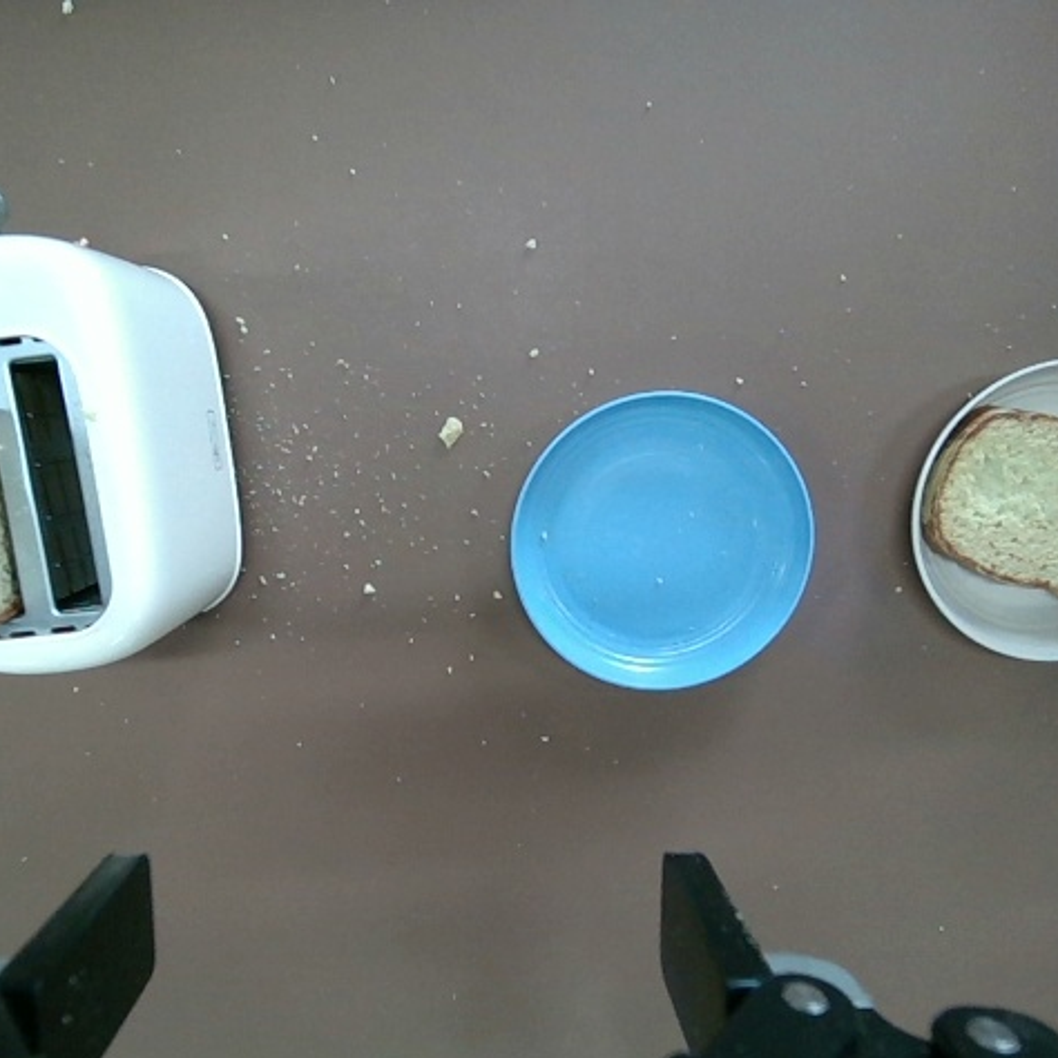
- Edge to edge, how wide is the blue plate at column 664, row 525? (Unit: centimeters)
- Around 19.5 cm.
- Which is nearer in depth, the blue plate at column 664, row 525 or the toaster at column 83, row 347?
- The toaster.
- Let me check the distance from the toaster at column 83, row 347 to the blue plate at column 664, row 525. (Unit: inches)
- Around 14.4 in.
